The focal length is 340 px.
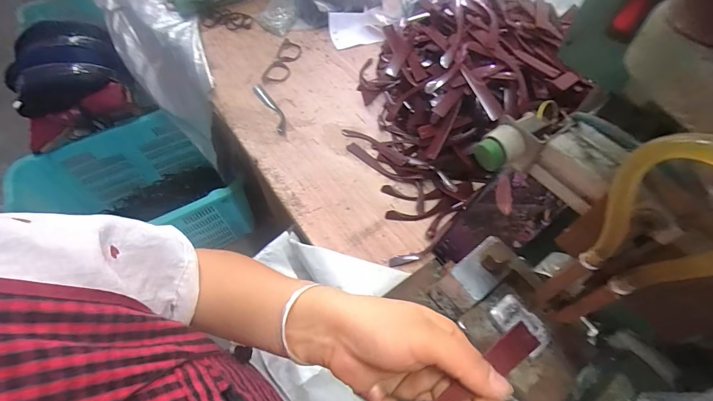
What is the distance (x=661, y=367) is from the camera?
32.6 cm

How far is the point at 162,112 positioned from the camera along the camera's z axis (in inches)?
47.23

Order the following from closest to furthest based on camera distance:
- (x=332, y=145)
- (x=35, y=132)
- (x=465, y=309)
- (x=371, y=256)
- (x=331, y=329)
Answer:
(x=331, y=329)
(x=465, y=309)
(x=371, y=256)
(x=332, y=145)
(x=35, y=132)

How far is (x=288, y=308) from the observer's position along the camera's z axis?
0.255m

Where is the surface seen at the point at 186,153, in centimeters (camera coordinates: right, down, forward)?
(-67.9, -18.8, 135.3)

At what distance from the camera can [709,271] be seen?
129mm

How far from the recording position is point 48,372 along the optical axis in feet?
0.573

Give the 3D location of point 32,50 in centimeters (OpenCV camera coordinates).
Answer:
(-108.7, -50.3, 113.7)

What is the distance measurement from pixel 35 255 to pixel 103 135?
127.3cm

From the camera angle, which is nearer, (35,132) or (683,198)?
(683,198)

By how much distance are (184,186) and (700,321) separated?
1549 millimetres

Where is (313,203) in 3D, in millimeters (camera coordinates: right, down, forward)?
(-68, 4, 530)

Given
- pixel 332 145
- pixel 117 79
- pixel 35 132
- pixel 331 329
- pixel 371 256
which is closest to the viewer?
pixel 331 329

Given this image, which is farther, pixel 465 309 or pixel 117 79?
pixel 117 79

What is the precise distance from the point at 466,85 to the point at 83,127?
49.05 inches

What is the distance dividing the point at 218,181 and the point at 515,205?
1360mm

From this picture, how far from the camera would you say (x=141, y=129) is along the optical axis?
1.239 m

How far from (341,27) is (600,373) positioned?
2.528 ft

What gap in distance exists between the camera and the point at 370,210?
52.2 centimetres

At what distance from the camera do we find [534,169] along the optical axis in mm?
203

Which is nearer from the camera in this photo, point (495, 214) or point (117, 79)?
point (495, 214)

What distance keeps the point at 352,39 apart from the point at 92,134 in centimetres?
102.5

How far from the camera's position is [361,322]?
21.8 cm
